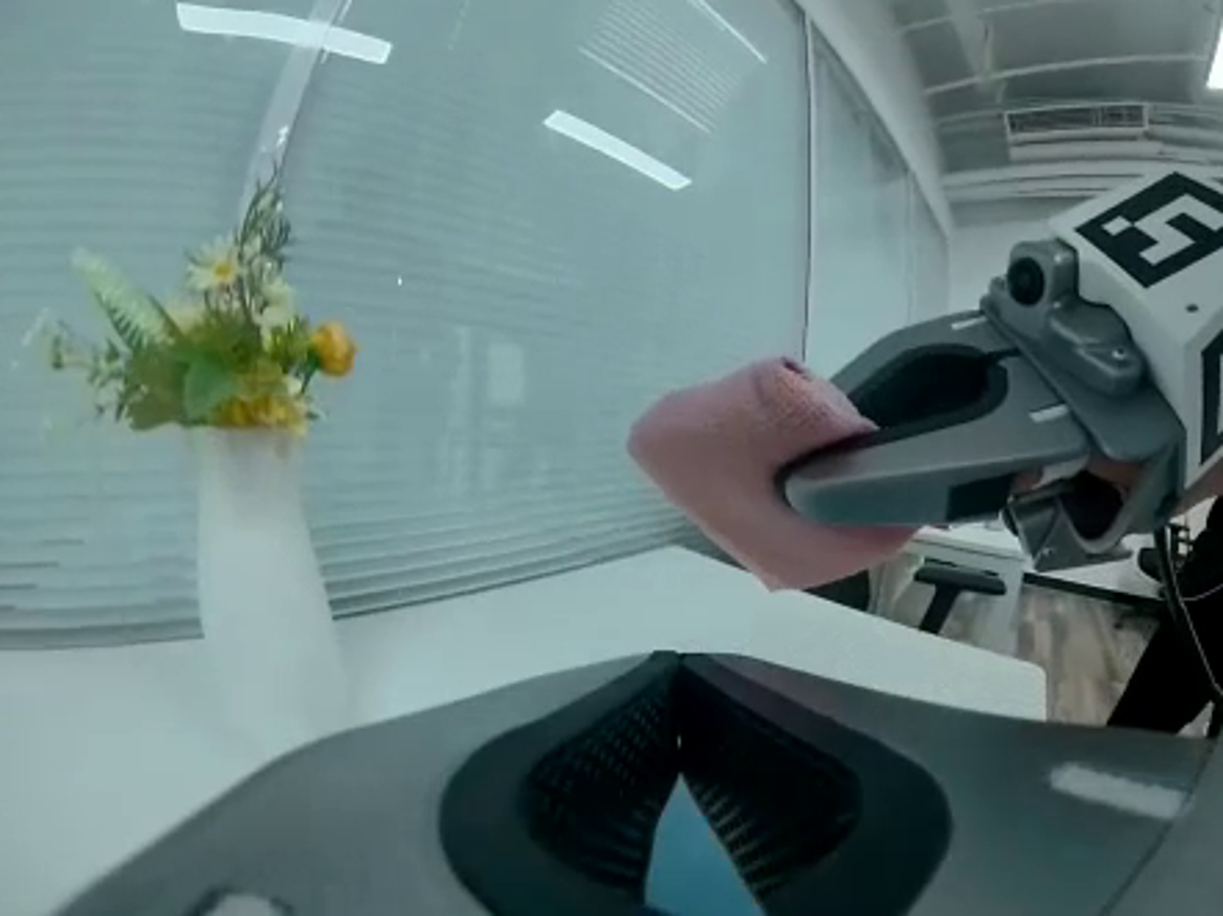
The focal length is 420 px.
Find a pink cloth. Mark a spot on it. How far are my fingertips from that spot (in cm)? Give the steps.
Where the fingertips would meet: at (693, 650), depth ≈ 11.0 cm
Pink cloth: at (715, 444), depth ≈ 14.1 cm
Ahead = object depth - fingertip depth = 14.1 - 11.0 = 3.1 cm
Right of the fingertips ≈ 0.9 cm
Down from the fingertips ≈ -5.8 cm
Distance = sqrt(ahead^2 + right^2 + down^2) = sqrt(3.1^2 + 0.9^2 + (-5.8)^2) = 6.6 cm
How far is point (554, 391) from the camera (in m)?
0.598
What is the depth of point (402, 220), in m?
0.404
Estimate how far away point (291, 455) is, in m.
0.202
